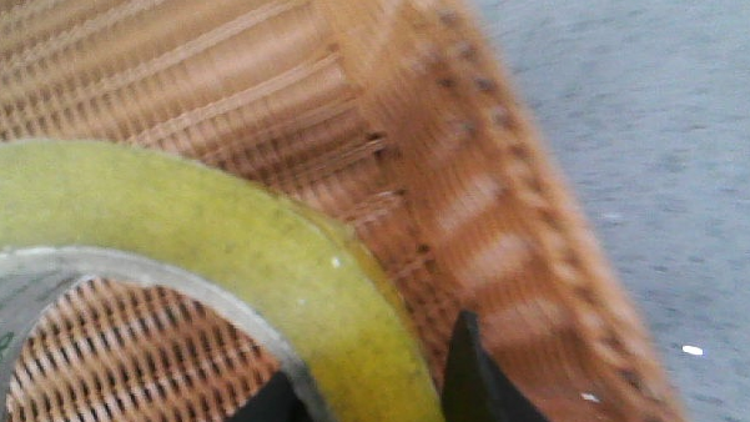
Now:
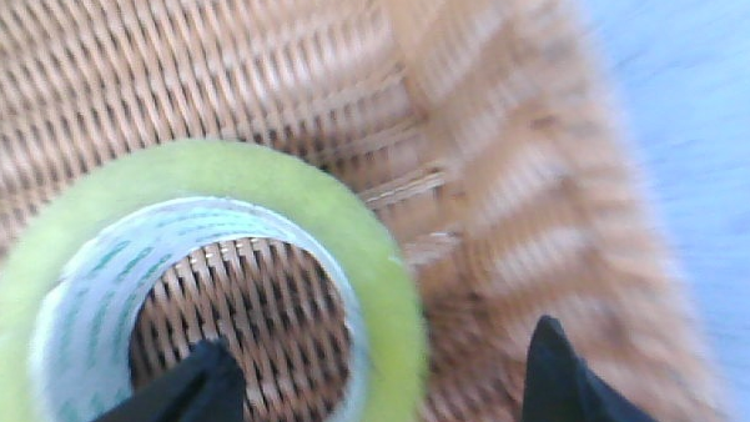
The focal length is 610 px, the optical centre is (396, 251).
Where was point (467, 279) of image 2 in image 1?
[414, 232]
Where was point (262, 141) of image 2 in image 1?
[219, 127]
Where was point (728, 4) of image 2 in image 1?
out of view
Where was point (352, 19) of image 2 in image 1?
[289, 9]
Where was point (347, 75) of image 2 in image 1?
[288, 59]
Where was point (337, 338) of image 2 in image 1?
hidden
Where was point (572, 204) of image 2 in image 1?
[478, 154]
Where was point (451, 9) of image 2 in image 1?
out of view
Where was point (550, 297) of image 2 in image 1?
[476, 239]
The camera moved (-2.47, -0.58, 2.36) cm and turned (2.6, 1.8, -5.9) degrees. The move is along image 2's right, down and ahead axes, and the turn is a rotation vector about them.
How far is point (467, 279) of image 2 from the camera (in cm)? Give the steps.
Match in image 1: (414, 232)
Lens distortion: small
Without the rotation = (414, 232) rotated by (-2.6, -1.8, 5.9) degrees = (395, 261)
Disparity in x = 395 − 467 = -72 px
Pixels from centre = 395 − 396 = -1 px
Depth = (focal length × move right − pixels from centre × move ahead) / disparity = (610 × (-2.47) − (-1) × 2.36) / (-72) = (-1506.7 − (-2.36)) / (-72) = -1504.34 / (-72) = 20.9 cm
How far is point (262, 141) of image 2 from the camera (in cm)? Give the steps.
Match in image 1: (219, 127)
Lens distortion: small
Without the rotation = (219, 127) rotated by (-2.6, -1.8, 5.9) degrees = (212, 136)
Disparity in x = 212 − 262 = -50 px
Pixels from centre = 212 − 396 = -184 px
Depth = (focal length × move right − pixels from centre × move ahead) / disparity = (610 × (-2.47) − (-184) × 2.36) / (-50) = (-1506.7 − (-434.24)) / (-50) = -1072.46 / (-50) = 21.4 cm
